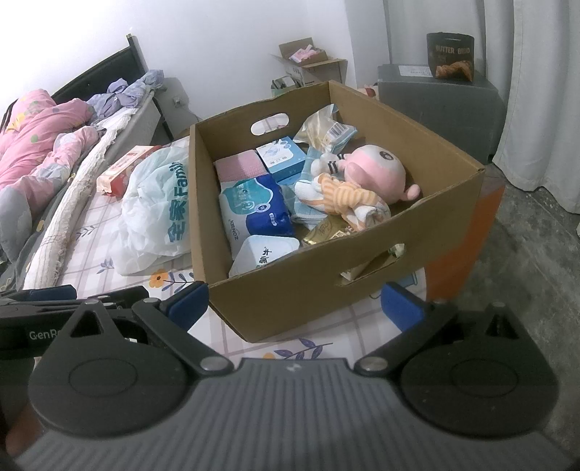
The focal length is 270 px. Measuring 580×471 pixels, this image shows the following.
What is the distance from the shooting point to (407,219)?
0.700ft

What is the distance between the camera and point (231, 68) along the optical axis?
171.5 cm

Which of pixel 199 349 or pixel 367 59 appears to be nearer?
pixel 199 349

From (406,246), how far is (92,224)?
633mm

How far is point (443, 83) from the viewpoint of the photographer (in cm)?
84.1

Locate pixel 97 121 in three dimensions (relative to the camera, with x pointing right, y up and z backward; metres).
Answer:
(-1.268, 0.675, -1.287)

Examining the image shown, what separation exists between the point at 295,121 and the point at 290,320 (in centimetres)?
38.8

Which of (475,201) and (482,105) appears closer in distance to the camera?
(475,201)

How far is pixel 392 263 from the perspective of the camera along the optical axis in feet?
0.823

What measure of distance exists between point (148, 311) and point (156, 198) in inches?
11.77

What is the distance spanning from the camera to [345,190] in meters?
0.299

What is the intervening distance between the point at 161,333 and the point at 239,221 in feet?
0.916

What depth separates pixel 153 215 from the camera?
0.316 m

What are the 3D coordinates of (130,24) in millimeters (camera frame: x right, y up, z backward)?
(-1180, 1445, -1237)

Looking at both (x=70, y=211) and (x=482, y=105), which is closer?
(x=70, y=211)

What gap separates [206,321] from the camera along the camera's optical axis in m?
0.291

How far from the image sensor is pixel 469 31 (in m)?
0.801

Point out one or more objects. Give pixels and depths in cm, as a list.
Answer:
- white plastic bag (156, 207): 31.8 cm
- brown cardboard box (363, 275): 24.9 cm
- pink cloth (241, 167): 46.5 cm
- red wipes pack (120, 170): 54.8 cm
- small blue box (283, 158): 46.5 cm
- pink plush doll (366, 178): 31.1 cm
